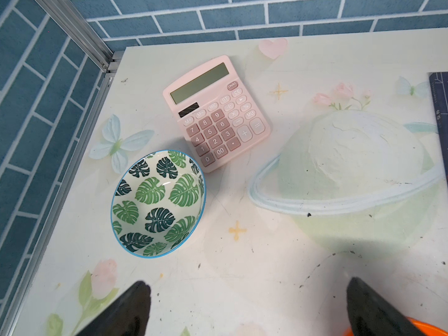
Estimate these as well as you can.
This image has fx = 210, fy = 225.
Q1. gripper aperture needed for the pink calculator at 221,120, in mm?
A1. I'd put it at 118 mm.

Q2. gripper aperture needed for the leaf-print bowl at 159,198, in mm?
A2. I'd put it at 112 mm.

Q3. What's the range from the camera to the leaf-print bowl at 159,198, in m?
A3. The leaf-print bowl at 159,198 sits about 0.297 m away.

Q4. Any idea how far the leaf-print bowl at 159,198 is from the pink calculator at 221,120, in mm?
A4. Straight line: 137 mm.

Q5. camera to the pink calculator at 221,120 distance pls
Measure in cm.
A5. The camera is 31.3 cm from the pink calculator at 221,120.

